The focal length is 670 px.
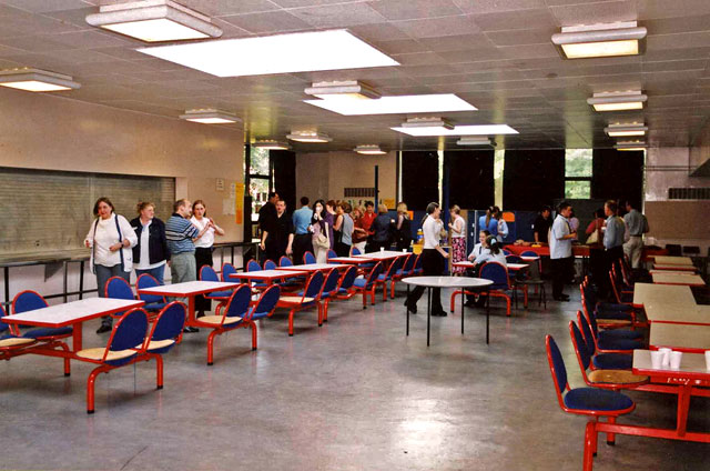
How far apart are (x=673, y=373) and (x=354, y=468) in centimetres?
192

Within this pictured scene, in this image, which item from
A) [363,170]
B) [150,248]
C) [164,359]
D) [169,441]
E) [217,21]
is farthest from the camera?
[363,170]

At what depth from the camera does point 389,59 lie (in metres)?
6.82

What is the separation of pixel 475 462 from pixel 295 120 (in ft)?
28.4

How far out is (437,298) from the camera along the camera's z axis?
399 inches

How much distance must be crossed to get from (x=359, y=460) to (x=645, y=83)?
591 centimetres

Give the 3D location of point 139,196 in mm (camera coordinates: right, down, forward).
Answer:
(-3691, -674, 11539)

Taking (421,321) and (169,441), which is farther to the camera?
(421,321)

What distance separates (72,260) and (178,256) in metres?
2.15

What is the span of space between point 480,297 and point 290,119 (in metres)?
4.49

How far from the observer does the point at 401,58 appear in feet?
22.3

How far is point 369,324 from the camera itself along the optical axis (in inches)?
364

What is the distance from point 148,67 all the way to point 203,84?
3.51 ft

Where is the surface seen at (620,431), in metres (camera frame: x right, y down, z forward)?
(1.60, 1.18, 4.05)

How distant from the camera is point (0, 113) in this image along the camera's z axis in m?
8.80

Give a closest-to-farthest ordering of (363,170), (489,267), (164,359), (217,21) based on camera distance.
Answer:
1. (217,21)
2. (164,359)
3. (489,267)
4. (363,170)

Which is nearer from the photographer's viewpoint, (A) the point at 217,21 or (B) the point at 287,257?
(A) the point at 217,21

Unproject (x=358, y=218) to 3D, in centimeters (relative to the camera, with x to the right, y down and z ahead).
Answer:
(9, -40, 1559)

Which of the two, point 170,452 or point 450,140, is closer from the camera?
point 170,452

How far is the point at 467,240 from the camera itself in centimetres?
1683

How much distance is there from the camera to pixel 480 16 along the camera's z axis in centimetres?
527

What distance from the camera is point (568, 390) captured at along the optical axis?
14.5 feet

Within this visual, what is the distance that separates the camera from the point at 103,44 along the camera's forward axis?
21.2 feet
